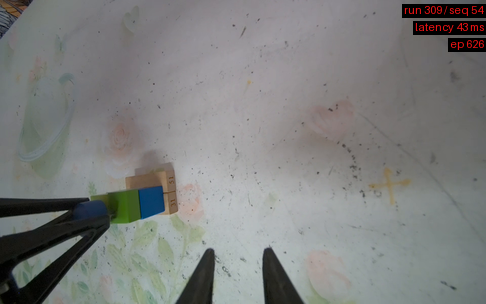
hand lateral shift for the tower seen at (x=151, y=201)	left: 0.10 m
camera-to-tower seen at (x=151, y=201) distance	0.19 m
